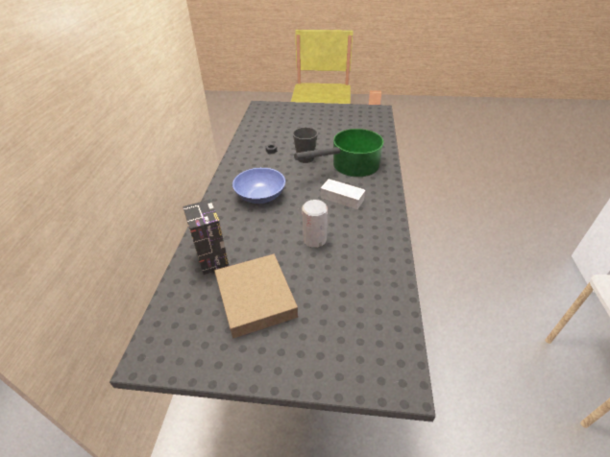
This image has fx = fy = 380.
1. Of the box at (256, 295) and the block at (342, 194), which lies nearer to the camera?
In the depth comparison of the box at (256, 295) and the block at (342, 194), the closer one is the box.
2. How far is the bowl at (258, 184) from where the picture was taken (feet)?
The bowl at (258, 184) is at a depth of 4.1 ft.
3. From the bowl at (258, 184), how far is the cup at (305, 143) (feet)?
The bowl at (258, 184) and the cup at (305, 143) are 0.7 ft apart.
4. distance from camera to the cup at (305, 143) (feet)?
The cup at (305, 143) has a depth from the camera of 4.2 ft.
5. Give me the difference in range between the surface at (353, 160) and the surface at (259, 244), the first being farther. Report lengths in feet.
The surface at (353, 160) is more remote from the camera than the surface at (259, 244) by 0.6 ft.
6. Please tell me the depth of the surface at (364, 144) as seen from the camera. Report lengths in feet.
The surface at (364, 144) sits 4.5 ft from the camera.
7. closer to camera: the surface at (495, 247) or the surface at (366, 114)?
Looking at the surface at (495, 247) and the surface at (366, 114), what sits nearer the lens is the surface at (366, 114).
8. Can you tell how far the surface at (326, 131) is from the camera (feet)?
The camera is separated from the surface at (326, 131) by 5.0 ft.
